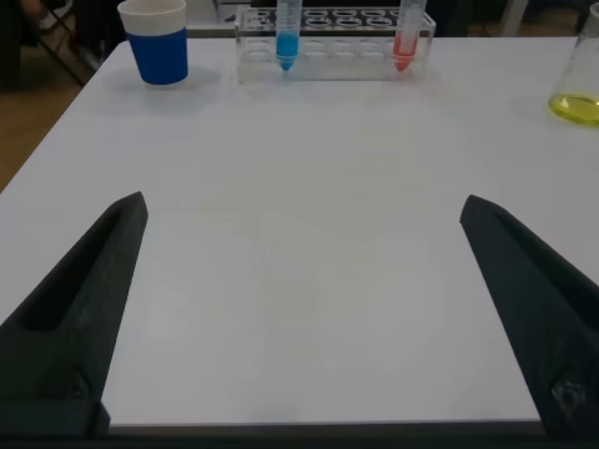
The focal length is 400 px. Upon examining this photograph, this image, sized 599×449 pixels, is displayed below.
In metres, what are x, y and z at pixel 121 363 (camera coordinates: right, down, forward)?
(-0.106, 0.083, 0.232)

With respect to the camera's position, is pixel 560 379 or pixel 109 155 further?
pixel 109 155

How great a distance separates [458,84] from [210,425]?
19.47 inches

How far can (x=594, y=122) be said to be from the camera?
0.451 metres

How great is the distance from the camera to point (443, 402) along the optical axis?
22.7 centimetres

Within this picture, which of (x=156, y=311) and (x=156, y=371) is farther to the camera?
(x=156, y=311)

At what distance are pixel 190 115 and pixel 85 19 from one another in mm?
1935

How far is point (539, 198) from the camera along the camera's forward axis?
36.2cm

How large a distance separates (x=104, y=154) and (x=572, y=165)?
1.493ft

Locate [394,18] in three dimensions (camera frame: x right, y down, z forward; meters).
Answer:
(0.122, -0.266, 0.525)

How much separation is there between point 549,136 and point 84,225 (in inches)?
18.26

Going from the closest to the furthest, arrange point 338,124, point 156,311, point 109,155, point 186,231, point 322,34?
point 156,311 → point 186,231 → point 109,155 → point 338,124 → point 322,34

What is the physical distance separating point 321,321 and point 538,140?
328mm

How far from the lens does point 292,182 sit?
1.198 ft

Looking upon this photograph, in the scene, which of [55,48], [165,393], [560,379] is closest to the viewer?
[560,379]

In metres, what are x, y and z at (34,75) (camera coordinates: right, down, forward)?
(-1.497, -0.842, 2.157)

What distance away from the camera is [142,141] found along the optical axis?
40.5 centimetres

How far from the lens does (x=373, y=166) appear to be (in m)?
0.388

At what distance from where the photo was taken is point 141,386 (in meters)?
0.223

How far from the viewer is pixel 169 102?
46.8cm

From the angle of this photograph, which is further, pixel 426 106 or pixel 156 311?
pixel 426 106

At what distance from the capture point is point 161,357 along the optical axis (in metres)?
0.237
